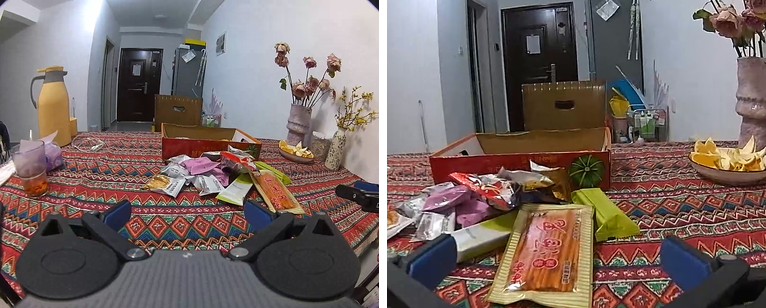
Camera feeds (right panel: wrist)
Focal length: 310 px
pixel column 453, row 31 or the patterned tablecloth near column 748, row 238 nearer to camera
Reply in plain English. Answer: Of pixel column 453, row 31 and the patterned tablecloth near column 748, row 238, the one in front from the camera's view is the patterned tablecloth near column 748, row 238.
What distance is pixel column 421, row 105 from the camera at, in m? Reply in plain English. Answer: The distance between the lens and pixel column 421, row 105 is 2.856 metres.
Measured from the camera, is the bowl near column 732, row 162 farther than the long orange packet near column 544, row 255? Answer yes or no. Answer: yes
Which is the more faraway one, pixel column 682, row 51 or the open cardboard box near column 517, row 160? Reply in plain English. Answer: In terms of distance to the camera, between pixel column 682, row 51 and the open cardboard box near column 517, row 160 the larger belongs to pixel column 682, row 51.
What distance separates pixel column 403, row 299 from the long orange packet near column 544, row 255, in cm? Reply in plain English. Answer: Between pixel column 403, row 299 and the long orange packet near column 544, row 255, the distance is 25.9 centimetres.
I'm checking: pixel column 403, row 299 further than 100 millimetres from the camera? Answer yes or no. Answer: no
